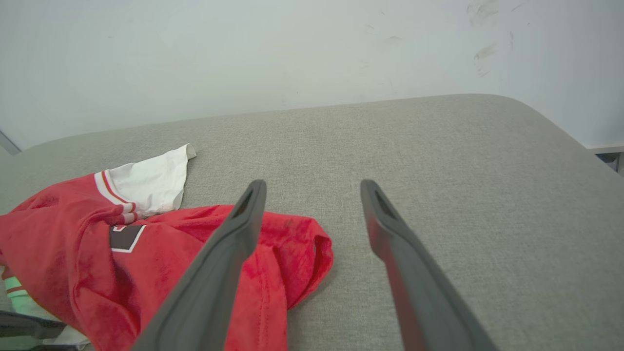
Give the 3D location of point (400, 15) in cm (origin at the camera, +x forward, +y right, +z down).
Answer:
(48.1, 18.5, -32.3)

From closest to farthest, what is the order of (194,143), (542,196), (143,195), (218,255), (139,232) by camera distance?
(218,255) → (139,232) → (542,196) → (143,195) → (194,143)

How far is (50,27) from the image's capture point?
0.518 metres

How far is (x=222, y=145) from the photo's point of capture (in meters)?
0.370

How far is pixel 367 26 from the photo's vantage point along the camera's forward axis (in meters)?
0.498

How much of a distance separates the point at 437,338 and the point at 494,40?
65.9cm

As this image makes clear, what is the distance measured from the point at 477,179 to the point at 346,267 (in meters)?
0.180

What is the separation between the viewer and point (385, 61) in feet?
1.770

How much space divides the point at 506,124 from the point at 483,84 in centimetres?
29.4

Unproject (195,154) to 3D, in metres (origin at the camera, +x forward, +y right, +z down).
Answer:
(0.353, -0.172, -0.027)

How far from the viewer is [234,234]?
0.255ft

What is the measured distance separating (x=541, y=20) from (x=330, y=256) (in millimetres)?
665

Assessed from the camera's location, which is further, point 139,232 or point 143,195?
point 143,195

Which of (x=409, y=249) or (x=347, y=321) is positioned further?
(x=347, y=321)

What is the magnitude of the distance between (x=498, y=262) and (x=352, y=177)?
0.510 ft

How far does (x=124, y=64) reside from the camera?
57.1cm

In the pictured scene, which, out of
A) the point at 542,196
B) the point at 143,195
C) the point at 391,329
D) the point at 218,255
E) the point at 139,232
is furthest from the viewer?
the point at 143,195

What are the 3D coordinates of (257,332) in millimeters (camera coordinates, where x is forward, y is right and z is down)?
(149, -34, 103)

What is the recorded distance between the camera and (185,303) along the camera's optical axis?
5.6cm

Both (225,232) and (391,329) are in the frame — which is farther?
(391,329)

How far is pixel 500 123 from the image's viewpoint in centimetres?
33.9

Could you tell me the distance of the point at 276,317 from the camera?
154 millimetres

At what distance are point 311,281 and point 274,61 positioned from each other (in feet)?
1.675
